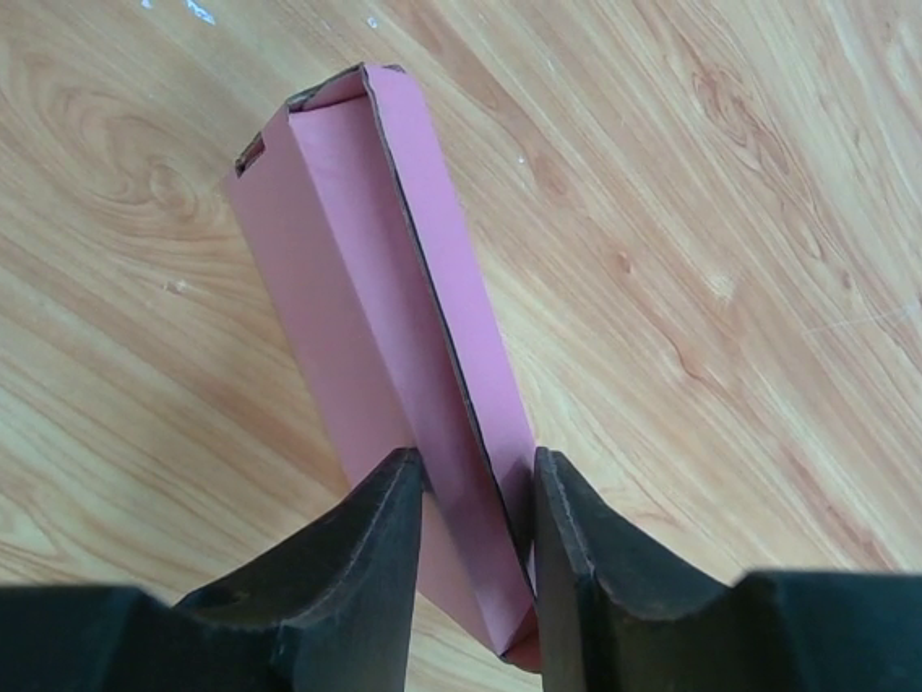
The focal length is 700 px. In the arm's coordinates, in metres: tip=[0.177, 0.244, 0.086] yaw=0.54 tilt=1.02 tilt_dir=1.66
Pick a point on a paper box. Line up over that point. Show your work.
Paper box: at (354, 276)
Where the gripper would land: (445, 470)
Gap right in the image ≈ -0.022 m
Gap up in the image ≈ 0.039 m
Image right, in the arm's axes = (cos(yaw), sin(yaw)) = (cos(0.54), sin(0.54)) = (0.858, 0.514)
Image up, in the arm's axes = (-sin(yaw), cos(yaw)) = (-0.514, 0.858)
Move = gap right * image right + gap up * image up = -0.022 * (0.858, 0.514) + 0.039 * (-0.514, 0.858) = (-0.039, 0.022) m
Goal = tip + move = (0.177, 0.244) + (-0.039, 0.022) = (0.138, 0.266) m
Length of the move = sqrt((-0.039)^2 + 0.022^2) = 0.045 m
Lined up before moving (within 0.02 m)? 0.045 >= 0.02, so no
